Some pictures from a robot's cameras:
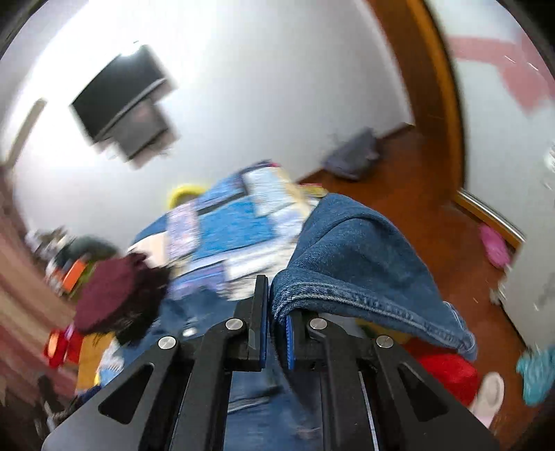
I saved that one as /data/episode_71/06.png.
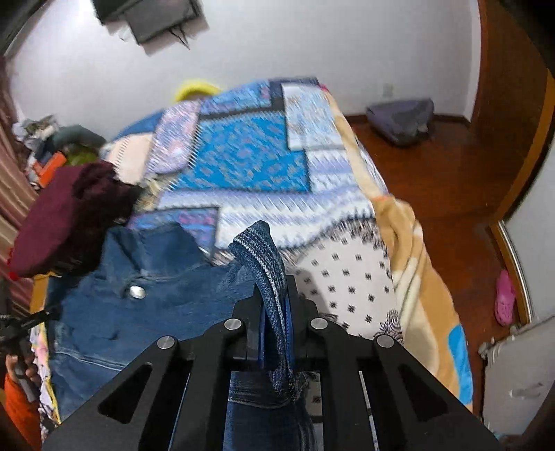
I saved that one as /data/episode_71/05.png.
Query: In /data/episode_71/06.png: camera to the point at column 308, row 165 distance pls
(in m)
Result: 1.69 metres
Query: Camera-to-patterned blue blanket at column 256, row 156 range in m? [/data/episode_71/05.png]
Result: 0.43 metres
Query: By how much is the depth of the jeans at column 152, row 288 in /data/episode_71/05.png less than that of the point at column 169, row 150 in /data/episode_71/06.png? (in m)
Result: 1.11 metres
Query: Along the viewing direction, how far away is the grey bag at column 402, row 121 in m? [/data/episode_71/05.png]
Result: 0.95 metres
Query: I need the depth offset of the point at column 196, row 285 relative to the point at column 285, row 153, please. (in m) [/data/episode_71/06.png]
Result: -1.07 metres
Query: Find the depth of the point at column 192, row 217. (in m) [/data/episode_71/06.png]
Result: 0.81 metres
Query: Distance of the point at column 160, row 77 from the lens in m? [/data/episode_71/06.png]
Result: 0.99 metres
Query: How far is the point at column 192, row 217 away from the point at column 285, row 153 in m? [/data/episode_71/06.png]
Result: 1.03 metres
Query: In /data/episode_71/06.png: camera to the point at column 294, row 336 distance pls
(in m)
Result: 0.08 metres
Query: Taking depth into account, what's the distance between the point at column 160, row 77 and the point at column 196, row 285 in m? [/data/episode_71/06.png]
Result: 1.34 metres
